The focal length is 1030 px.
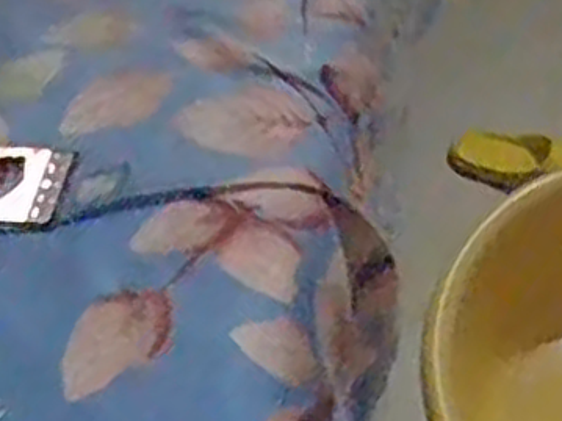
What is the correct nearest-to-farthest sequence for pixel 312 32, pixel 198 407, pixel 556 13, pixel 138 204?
pixel 198 407 < pixel 138 204 < pixel 312 32 < pixel 556 13

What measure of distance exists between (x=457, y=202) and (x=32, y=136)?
35.33 inches

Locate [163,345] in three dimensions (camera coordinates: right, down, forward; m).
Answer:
(-0.076, 0.087, 0.687)

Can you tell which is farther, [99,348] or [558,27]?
[558,27]

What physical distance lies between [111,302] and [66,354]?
4.5 centimetres

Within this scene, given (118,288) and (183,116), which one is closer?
(118,288)

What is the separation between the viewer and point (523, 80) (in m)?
1.57

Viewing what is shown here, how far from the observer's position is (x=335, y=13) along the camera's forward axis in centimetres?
92.8

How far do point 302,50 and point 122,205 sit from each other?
0.22 m

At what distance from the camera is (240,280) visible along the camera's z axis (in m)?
0.72

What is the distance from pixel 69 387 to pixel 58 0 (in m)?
0.40

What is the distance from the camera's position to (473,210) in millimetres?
1581

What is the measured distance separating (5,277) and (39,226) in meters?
0.05

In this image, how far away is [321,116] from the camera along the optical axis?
841 millimetres

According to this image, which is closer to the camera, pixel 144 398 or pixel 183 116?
pixel 144 398

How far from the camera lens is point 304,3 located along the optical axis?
35.83 inches

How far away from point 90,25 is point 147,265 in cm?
27.7

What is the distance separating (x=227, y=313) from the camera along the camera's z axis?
698mm

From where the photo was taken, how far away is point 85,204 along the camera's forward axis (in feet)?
2.50

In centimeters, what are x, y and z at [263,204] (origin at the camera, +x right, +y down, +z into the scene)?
(-1.2, -0.5, 76.0)

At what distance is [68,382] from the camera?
0.67 metres

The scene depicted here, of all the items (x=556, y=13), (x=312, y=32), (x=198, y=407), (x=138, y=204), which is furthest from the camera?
(x=556, y=13)

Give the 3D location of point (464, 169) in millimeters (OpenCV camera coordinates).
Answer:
(273, -60, 1528)
